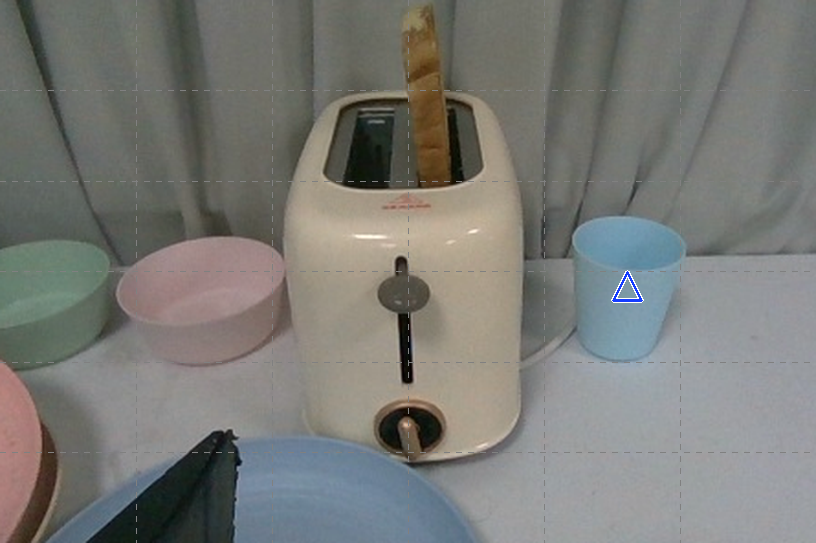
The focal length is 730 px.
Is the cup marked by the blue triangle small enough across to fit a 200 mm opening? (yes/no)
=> Yes
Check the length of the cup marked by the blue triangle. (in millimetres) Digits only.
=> 104
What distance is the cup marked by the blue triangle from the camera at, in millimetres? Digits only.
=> 478
